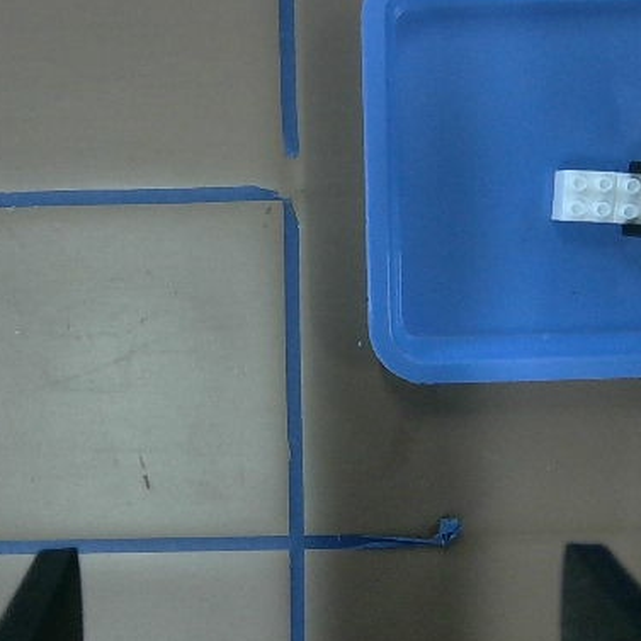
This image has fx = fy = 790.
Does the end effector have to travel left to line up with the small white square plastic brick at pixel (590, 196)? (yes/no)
No

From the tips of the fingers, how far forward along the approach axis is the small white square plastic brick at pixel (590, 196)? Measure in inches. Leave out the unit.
13.7

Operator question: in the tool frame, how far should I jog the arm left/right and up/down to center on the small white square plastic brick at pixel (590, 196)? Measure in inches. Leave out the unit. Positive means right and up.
7.5, 2.6

